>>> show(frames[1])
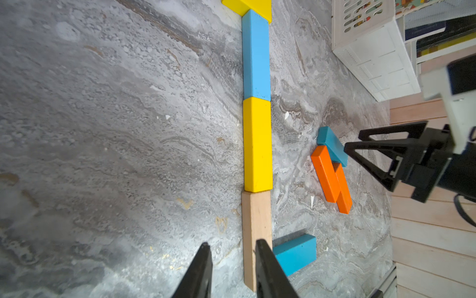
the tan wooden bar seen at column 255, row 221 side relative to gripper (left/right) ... right
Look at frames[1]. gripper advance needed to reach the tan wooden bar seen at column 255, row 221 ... 0.055 m
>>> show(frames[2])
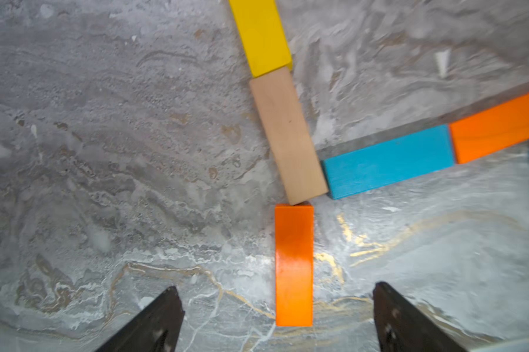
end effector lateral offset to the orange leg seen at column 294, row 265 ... right: 0.012 m
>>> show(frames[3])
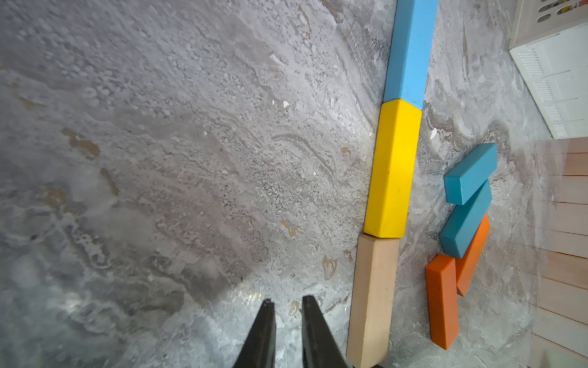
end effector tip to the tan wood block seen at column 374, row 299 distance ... 0.077 m
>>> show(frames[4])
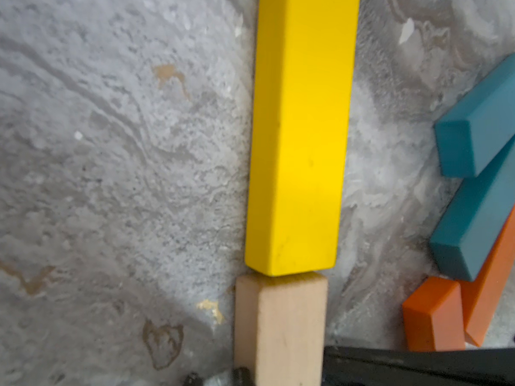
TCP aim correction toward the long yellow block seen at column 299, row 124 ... right: 0.023 m; up: 0.073 m
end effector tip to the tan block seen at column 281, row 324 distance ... 0.028 m
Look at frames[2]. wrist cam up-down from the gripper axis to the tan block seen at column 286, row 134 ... up: 0.052 m
